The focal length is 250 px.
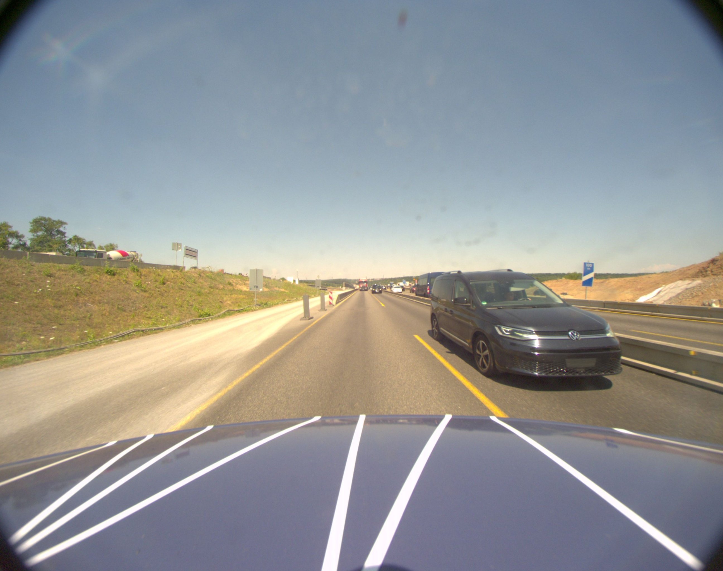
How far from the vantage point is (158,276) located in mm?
19399

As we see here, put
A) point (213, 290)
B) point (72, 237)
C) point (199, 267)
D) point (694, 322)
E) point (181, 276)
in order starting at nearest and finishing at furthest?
point (694, 322) → point (181, 276) → point (213, 290) → point (199, 267) → point (72, 237)

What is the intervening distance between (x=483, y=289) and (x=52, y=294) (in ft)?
58.2

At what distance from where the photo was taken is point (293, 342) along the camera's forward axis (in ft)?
25.8

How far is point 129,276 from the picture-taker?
16975 mm

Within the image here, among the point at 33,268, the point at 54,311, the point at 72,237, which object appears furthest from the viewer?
the point at 72,237

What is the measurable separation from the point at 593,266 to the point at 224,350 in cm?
1984

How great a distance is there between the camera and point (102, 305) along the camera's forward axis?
12783 mm

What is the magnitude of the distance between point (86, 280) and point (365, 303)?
17986 millimetres

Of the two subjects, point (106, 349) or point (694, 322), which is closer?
point (106, 349)

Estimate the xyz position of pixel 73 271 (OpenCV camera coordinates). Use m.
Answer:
(-15.80, -0.92, 13.85)

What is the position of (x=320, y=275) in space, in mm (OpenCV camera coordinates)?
(-9451, -2817, 56597)

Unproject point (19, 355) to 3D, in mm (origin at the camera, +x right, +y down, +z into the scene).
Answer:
(-9170, 1801, 6788)

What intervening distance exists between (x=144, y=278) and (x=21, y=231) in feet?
255

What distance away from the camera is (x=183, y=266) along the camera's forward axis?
26778mm

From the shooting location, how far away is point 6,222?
59.3 metres

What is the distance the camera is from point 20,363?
269 inches

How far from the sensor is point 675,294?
3027 cm

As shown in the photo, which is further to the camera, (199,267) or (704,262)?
(704,262)

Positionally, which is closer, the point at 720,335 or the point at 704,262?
the point at 720,335

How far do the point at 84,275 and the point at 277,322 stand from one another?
11821mm

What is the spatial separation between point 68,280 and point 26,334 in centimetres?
553

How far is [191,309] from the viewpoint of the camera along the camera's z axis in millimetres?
17416
